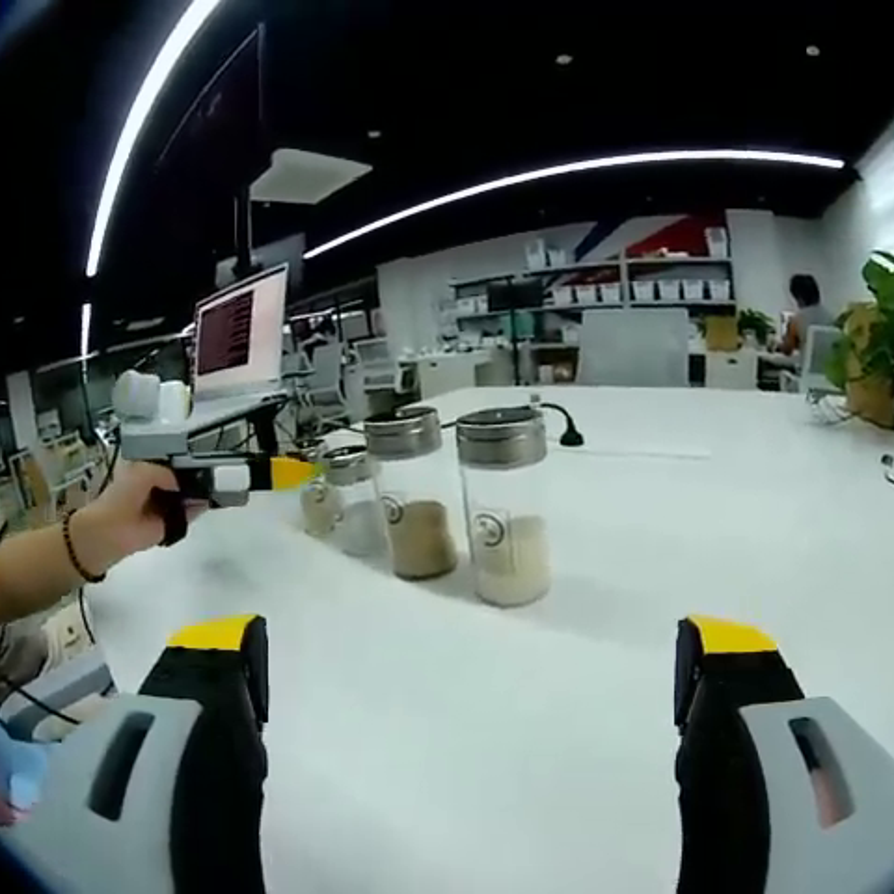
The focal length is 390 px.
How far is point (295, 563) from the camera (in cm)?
31.8
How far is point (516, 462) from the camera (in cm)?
22.0
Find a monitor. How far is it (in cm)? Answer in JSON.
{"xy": [241, 339], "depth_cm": 66.8}
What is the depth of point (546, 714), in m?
0.156
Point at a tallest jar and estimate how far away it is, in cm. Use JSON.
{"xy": [414, 475], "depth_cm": 26.4}
